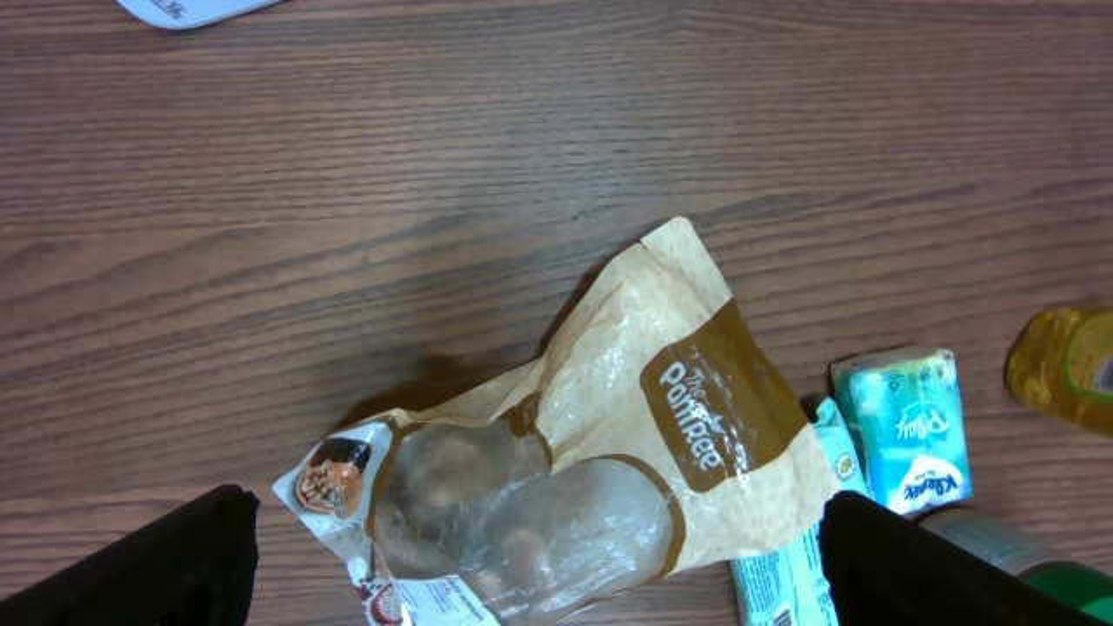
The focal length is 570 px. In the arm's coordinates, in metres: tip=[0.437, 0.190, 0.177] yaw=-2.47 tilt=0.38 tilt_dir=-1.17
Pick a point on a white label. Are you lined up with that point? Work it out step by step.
White label: pixel (442, 597)
Spot straight below the gripper: (514, 357)
Error right in the image: about -0.032 m
Error up in the image: about -0.095 m
Image right, in the arm's axes = (cos(yaw), sin(yaw)) = (cos(-2.47), sin(-2.47)) = (-0.783, -0.622)
Image up, in the arm's axes = (-sin(yaw), cos(yaw)) = (0.622, -0.783)
Move = error right * image right + error up * image up = -0.032 * (-0.783, -0.622) + (-0.095) * (0.622, -0.783) = (-0.034, 0.094) m
Target = tip + move = (0.437, 0.190) + (-0.034, 0.094) = (0.403, 0.284) m
Distance to move = sqrt((-0.034)^2 + 0.094^2) = 0.100 m
Lined up (within 0.02 m)? 0.100 >= 0.02, so no
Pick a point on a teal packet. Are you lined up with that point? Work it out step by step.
Teal packet: pixel (783, 588)
Spot straight below the gripper: (514, 357)
Error right in the image: about 0.128 m
Error up in the image: about -0.108 m
Image right, in the arm's axes = (cos(yaw), sin(yaw)) = (cos(-2.47), sin(-2.47)) = (-0.783, -0.622)
Image up, in the arm's axes = (-sin(yaw), cos(yaw)) = (0.622, -0.783)
Move = error right * image right + error up * image up = 0.128 * (-0.783, -0.622) + (-0.108) * (0.622, -0.783) = (-0.167, 0.005) m
Target = tip + move = (0.437, 0.190) + (-0.167, 0.005) = (0.270, 0.195) m
Distance to move = sqrt((-0.167)^2 + 0.005^2) = 0.167 m
Lined up (within 0.02 m)? 0.167 >= 0.02, so no
